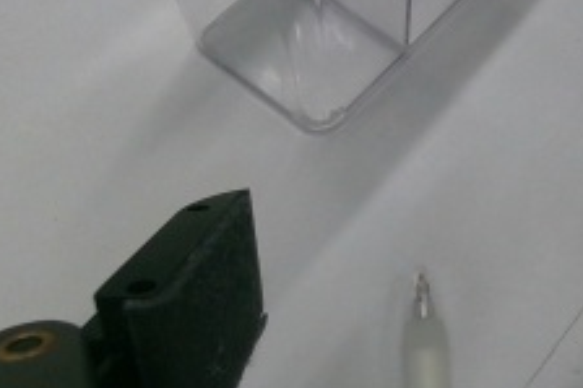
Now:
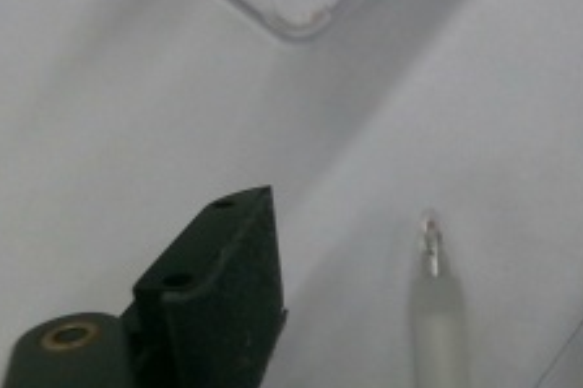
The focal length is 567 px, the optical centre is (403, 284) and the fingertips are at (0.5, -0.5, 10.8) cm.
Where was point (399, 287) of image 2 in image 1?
[393, 328]
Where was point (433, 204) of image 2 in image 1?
[422, 262]
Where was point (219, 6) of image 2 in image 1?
[258, 107]
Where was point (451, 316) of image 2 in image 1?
[437, 350]
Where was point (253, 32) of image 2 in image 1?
[283, 127]
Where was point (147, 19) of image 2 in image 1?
[199, 116]
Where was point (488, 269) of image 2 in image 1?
[468, 315]
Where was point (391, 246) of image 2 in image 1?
[386, 296]
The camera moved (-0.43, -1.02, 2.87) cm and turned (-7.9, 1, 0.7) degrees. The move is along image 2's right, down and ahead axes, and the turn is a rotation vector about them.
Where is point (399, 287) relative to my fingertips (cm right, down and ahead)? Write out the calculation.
In image 1: (393, 328)
Lens distortion: small
With the camera's turn undone = (393, 328) rotated by (7.9, -1, -0.7) degrees = (383, 250)
Parallax in y = 250 - 287 = -37 px
Pixels from centre = 250 - 284 = -34 px
Depth = (focal length * move down - pixels from centre * move ahead) / parallax = (567 * (-1.02) - (-34) * 2.87) / (-37) = (-578.34 - (-97.58)) / (-37) = -480.76 / (-37) = 13.0 cm
Right of the camera = (x - centre x) * depth / focal length = (399 - 403) * 13.0 / 567 = -0.1 cm
Down from the camera = (y - centre y) * depth / focal length = (287 - 284) * 13.0 / 567 = 0.1 cm
From the fingertips = (right, down, depth) - fingertips = (-0.1, 0.1, 13.0) - (0.5, -0.5, 10.8) = (-0.6, 0.6, 2.2) cm
Would closing now pinch that exact spot? no
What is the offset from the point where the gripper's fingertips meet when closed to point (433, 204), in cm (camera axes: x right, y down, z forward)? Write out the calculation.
In image 1: (422, 262)
Lens distortion: small
With the camera's turn undone = (422, 262) rotated by (7.9, -1, -0.7) degrees = (412, 183)
Parallax in x = 412 - 433 = -21 px
Pixels from centre = 412 - 403 = 9 px
Depth = (focal length * move right - pixels from centre * move ahead) / parallax = (567 * (-0.43) - 9 * 2.87) / (-21) = (-243.81 - 25.83) / (-21) = -269.64 / (-21) = 12.8 cm
Right of the camera = (x - centre x) * depth / focal length = (433 - 403) * 12.8 / 567 = 0.7 cm
Down from the camera = (y - centre y) * depth / focal length = (204 - 284) * 12.8 / 567 = -1.8 cm
From the fingertips = (right, down, depth) - fingertips = (0.7, -1.8, 12.8) - (0.5, -0.5, 10.8) = (0.2, -1.3, 2.0) cm
Would closing now pinch that exact spot? no
